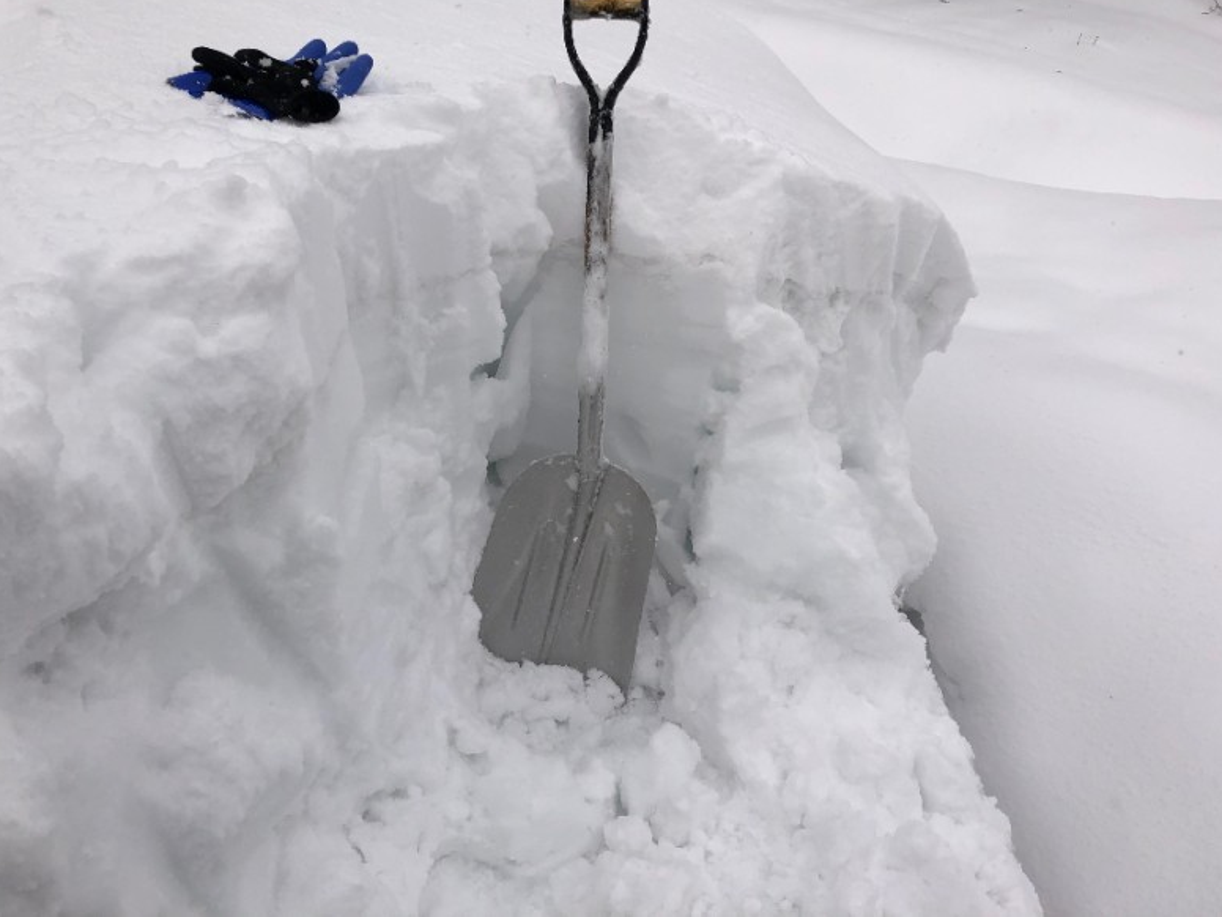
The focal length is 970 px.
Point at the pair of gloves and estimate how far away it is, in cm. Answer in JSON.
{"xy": [279, 79], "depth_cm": 114.8}
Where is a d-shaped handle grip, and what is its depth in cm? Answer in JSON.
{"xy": [603, 11], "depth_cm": 128.7}
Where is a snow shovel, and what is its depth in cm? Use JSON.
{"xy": [581, 495], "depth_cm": 136.9}
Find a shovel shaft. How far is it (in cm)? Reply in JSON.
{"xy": [599, 215], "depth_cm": 131.3}
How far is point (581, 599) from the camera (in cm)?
137.1
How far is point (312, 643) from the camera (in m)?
1.009
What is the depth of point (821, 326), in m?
1.428
